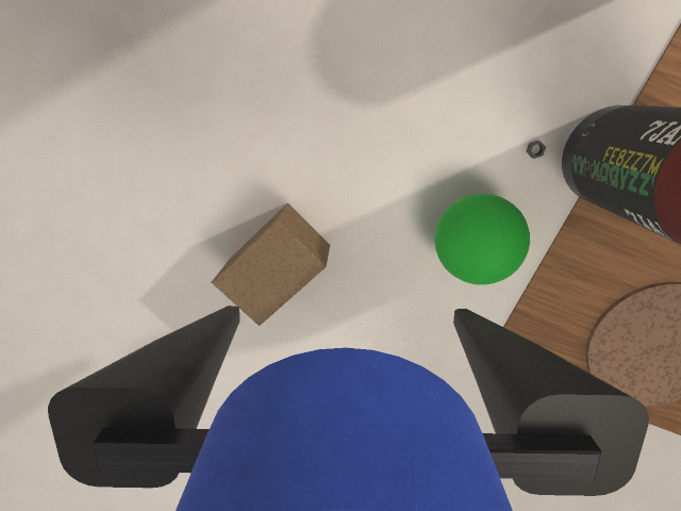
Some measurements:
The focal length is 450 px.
checking depth order, the ball located at (482, 238) or the coaster located at (641, 344) nearer the camera? Return JSON. Answer: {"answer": "ball"}
What's the as-the-crow-flies distance from the coaster located at (641, 344) to the ball located at (482, 238) in inches? Return JSON. Answer: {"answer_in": 6.8}
Seen from the camera, which is farther off, the nut located at (541, 149) or the spot at (421, 344)? Return JSON. Answer: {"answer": "spot at (421, 344)"}
Where along the depth axis is the box located at (273, 265), counting from the camera in inches? Return JSON. Answer: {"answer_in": 10.9}
If I'm looking through this camera, how far away is the spot at (329, 106) in inches? Return JSON. Answer: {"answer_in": 11.3}
What's the z-distance of the spot at (242, 65) from the camera in inches? Return JSON. Answer: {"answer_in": 11.1}
What depth would a depth sensor at the camera report for the spot at (145, 52) in inches? Return JSON. Answer: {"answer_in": 11.1}
